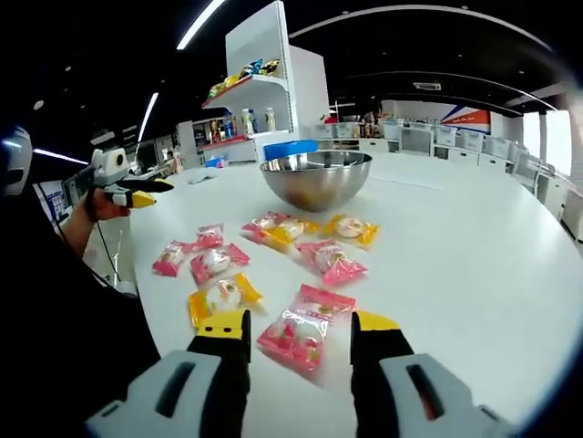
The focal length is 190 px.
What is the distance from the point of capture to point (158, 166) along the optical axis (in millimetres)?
4721

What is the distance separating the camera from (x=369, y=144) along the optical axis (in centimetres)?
221.2

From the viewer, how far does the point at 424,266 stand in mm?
179

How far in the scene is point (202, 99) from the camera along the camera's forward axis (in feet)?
13.966

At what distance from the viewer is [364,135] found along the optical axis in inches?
90.62

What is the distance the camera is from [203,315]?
14.1 centimetres

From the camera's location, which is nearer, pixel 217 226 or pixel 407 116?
pixel 217 226

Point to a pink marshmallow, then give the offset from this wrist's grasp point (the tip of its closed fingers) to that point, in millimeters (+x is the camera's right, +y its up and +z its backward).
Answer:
(301, 333), offset (-10, -26, 8)

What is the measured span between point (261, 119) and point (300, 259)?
1.298 metres

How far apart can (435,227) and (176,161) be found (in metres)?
1.756

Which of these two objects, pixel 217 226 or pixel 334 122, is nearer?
pixel 217 226

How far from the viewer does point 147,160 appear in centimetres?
481.5

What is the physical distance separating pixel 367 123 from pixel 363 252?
251.7cm

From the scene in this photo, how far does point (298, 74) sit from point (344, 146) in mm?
1424

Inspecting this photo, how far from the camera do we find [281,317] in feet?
0.445

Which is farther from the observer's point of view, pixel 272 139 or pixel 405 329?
pixel 272 139

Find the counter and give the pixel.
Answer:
[474,274]

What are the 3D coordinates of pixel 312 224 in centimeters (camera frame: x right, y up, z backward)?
(1.9, -0.6, -28.2)

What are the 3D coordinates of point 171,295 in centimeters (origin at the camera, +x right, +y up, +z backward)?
(-15.3, -9.0, -18.0)
